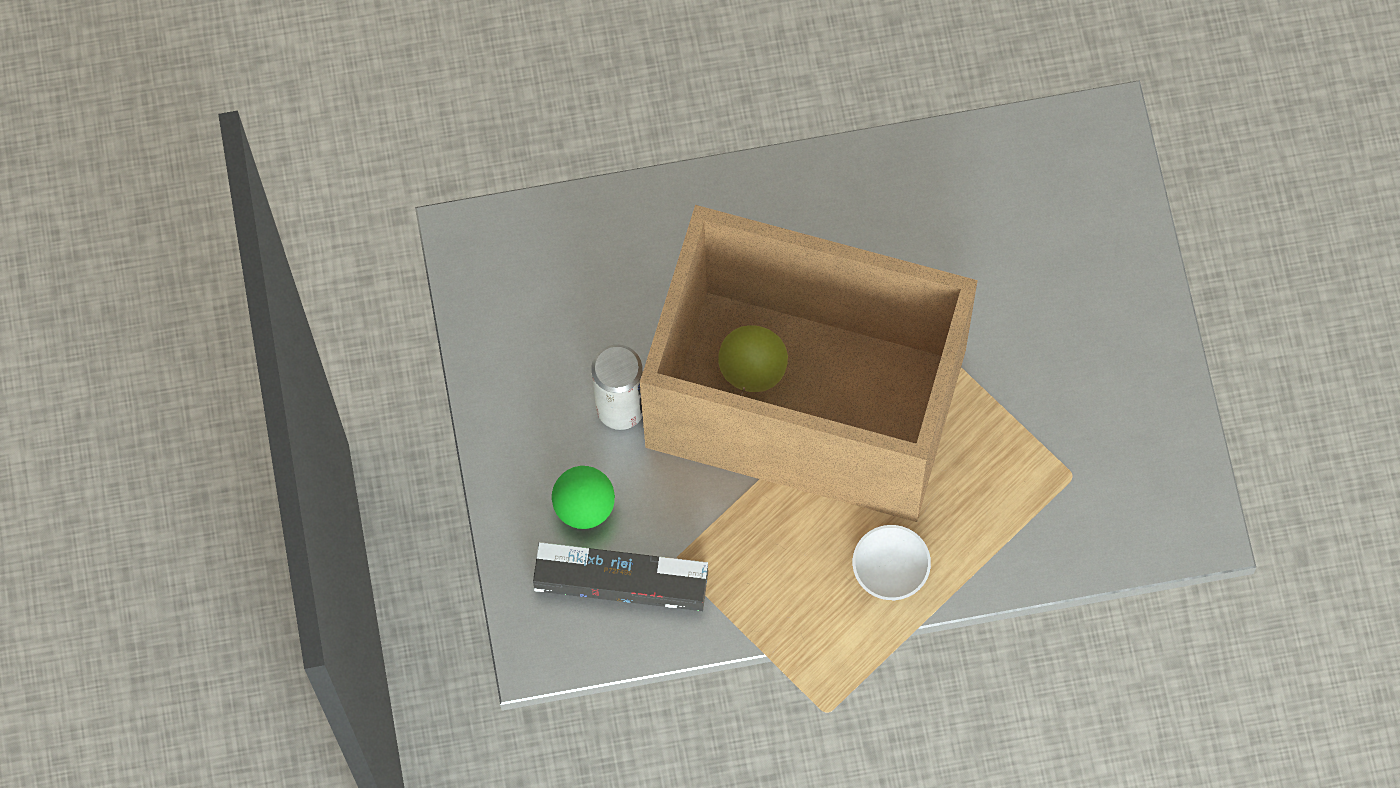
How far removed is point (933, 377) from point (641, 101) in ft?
3.596

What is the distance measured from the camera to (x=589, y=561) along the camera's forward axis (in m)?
3.936

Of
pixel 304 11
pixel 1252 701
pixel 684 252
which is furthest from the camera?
pixel 304 11

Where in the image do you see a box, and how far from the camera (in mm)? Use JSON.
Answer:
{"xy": [620, 576], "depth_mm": 3930}

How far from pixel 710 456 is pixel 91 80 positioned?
1.422 metres

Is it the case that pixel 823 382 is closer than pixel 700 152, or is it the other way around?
pixel 823 382

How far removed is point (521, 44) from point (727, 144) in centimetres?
31.2

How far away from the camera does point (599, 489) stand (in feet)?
12.919

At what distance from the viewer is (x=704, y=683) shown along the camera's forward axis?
475.8 cm

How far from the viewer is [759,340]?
397.2cm

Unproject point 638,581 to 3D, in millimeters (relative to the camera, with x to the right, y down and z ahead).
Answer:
(-64, 196, 3929)

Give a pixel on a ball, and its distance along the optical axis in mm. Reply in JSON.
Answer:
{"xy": [583, 497], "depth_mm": 3931}

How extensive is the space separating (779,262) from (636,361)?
18.1 centimetres

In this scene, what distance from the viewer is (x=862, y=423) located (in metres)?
4.017

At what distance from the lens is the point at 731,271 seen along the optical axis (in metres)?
3.981

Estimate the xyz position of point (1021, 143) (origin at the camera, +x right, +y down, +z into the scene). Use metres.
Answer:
(0.352, -0.274, 4.121)

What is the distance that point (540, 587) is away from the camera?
3.948m

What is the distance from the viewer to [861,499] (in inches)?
156.12
